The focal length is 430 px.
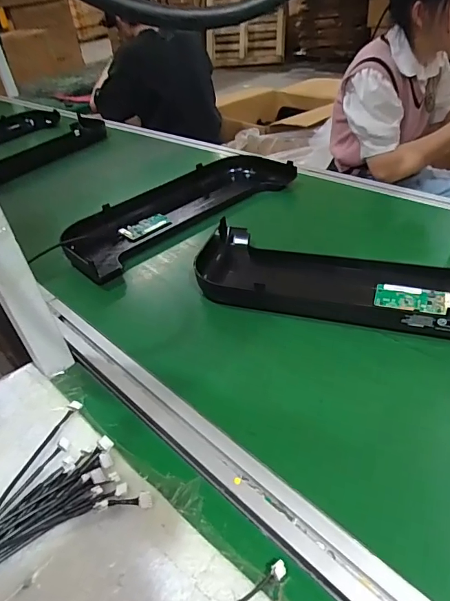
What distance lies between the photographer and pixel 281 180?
0.918 m

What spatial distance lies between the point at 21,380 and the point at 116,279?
235 mm

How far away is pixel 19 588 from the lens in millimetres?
361

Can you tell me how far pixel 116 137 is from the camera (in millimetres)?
1402

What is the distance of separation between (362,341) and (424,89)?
0.952 metres

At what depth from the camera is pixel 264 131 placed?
2.016m

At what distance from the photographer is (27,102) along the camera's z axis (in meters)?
2.088

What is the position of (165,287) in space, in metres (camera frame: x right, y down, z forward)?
(-0.100, -0.021, 0.715)

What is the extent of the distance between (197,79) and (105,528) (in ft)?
5.903

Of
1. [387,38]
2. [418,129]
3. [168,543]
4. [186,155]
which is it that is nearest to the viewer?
[168,543]

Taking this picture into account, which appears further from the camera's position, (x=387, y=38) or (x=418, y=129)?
(x=418, y=129)

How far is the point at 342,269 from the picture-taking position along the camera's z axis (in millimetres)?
669

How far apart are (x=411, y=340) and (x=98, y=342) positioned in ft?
1.401

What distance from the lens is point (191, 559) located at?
362 mm

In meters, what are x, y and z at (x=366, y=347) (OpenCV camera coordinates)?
(0.185, 0.062, 0.558)

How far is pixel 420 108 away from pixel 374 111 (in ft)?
0.698

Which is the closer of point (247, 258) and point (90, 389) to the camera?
point (90, 389)

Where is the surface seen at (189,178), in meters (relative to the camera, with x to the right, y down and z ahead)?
(-0.080, -0.275, 0.960)

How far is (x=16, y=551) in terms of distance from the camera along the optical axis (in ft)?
1.261

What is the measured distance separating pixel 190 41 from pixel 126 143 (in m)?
0.604

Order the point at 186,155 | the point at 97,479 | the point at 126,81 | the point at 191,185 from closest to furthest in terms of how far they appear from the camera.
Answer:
the point at 97,479 < the point at 191,185 < the point at 186,155 < the point at 126,81

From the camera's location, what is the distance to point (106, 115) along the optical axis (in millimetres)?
1835

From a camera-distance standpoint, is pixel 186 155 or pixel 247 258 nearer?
pixel 247 258
